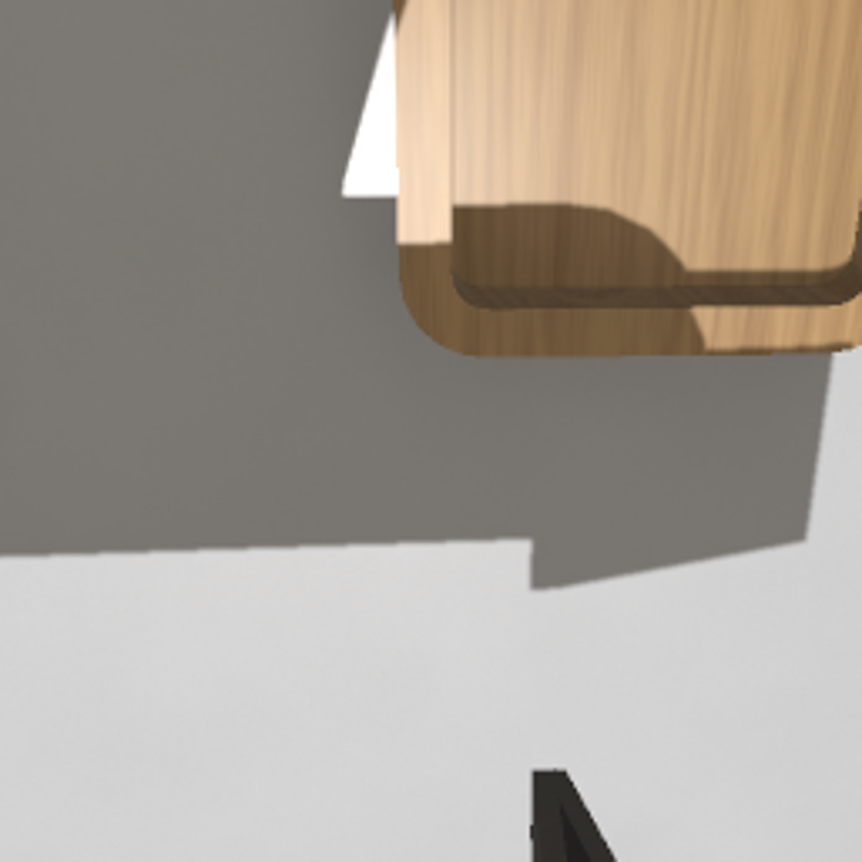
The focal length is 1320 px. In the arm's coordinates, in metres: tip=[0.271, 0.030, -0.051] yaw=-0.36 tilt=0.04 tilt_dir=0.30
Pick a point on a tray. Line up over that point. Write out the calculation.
Tray: pixel (672, 122)
Spot straight below the gripper: (184, 615)
Offset right in the image ≈ 0.070 m
Offset up in the image ≈ 0.073 m
Image right, in the arm's axes = (cos(yaw), sin(yaw)) = (cos(-0.36), sin(-0.36)) = (0.936, -0.352)
Image up, in the arm's axes = (-sin(yaw), cos(yaw)) = (0.352, 0.936)
Move = offset right × image right + offset up × image up = 0.070 × (0.936, -0.352) + 0.073 × (0.352, 0.936) = (0.091, 0.044) m
Target = tip + move = (0.271, 0.030) + (0.091, 0.044) = (0.362, 0.074) m
Distance to move = √(0.091² + 0.044²) = 0.101 m
Lined up to begin with (within 0.02 m)? 0.101 ≥ 0.02, so no
